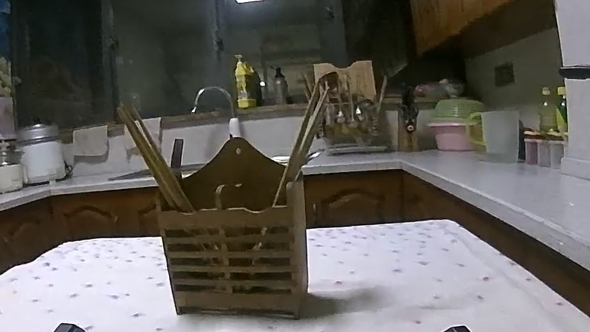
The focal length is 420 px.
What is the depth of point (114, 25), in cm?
220.5
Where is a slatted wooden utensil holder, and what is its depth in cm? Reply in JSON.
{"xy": [238, 254], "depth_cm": 41.7}
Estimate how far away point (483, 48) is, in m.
1.600
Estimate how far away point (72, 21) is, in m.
2.213
